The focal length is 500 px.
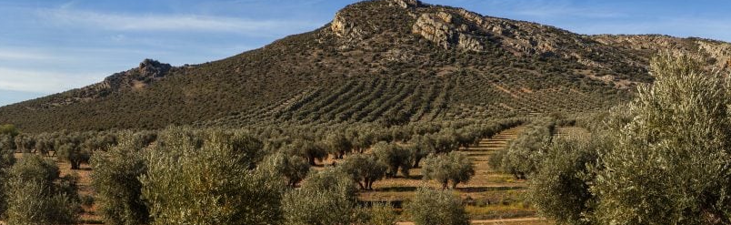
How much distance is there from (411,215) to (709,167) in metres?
28.8

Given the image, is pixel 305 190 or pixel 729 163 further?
pixel 305 190

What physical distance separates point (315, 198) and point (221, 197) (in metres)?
10.8

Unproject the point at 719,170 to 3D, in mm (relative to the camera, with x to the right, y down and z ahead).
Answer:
(13570, 2237, 19411)

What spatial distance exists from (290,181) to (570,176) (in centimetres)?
4165

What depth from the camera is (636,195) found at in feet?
65.4

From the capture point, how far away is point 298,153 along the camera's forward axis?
78.1m

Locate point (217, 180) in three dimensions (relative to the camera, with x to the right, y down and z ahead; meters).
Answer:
(-6.71, 3.09, 22.54)

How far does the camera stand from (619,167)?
20717 mm

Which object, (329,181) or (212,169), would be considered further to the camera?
(329,181)

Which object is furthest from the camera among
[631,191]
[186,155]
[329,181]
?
[329,181]

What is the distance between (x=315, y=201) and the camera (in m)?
32.0

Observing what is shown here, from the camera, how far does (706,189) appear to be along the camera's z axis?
19331mm

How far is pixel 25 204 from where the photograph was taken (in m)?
32.9

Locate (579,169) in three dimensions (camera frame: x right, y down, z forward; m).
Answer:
(14.02, 3.77, 33.04)

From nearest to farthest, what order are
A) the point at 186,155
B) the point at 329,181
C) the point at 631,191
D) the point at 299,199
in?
the point at 631,191 < the point at 186,155 < the point at 299,199 < the point at 329,181

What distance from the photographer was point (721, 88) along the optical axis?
76.1ft

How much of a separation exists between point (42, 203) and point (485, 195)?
46.2 m

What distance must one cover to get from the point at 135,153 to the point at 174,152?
19.3 feet

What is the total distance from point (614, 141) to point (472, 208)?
110 ft

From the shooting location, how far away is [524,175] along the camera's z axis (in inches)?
2940

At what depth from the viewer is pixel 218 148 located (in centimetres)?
2334

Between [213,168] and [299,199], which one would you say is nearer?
[213,168]
